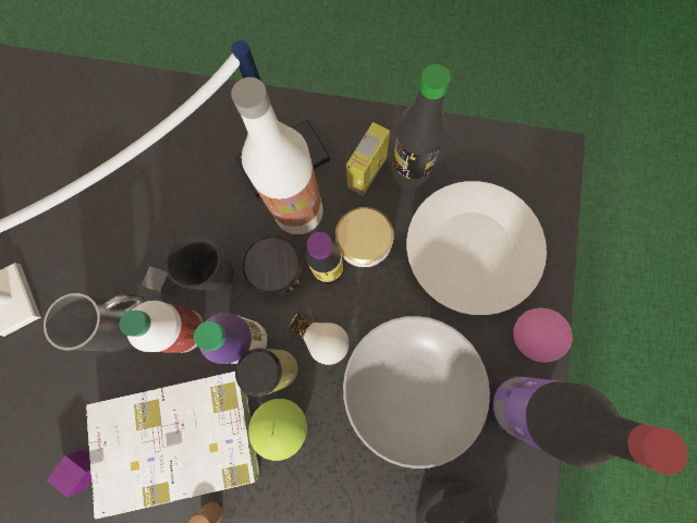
By my estimate, the box at 367,158 is 580 mm from the camera.
In the depth comparison of the bulb at 321,339 and the bottle at 229,338, the closer one is the bottle.
From the viewpoint of this photo, the bowl at 416,392 is 587 mm away.
The picture puts the spot at pixel 402,414 at a depth of 581 mm.
In camera coordinates, the spot at pixel 672,264 has a depth of 1323 mm.
In camera coordinates, the spot at pixel 36,159 has a depth of 687 mm.
The spot at pixel 163,279 sits 605 mm from the camera.
